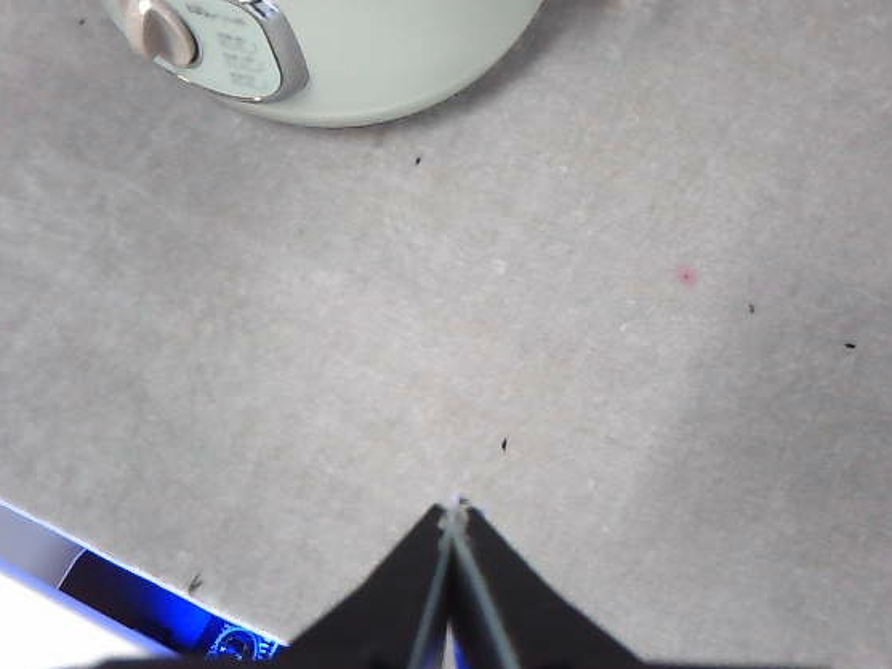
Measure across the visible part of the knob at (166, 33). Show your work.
True span ≈ 2.8 cm
Edge pixels: (125, 33), (191, 33)
Span in pixels = 191 - 125 = 66 px
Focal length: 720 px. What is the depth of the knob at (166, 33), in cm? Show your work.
Distance from the camera = focal length * true span / span in pixels = 720 * 2.8 / 66 = 30.5 cm
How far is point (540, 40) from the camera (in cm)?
41.9
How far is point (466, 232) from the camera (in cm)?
39.2
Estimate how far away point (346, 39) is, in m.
0.32
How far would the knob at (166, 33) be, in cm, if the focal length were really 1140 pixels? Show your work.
Distance from the camera = focal length * true span / span in pixels = 1140 * 2.8 / 66 = 48.4 cm
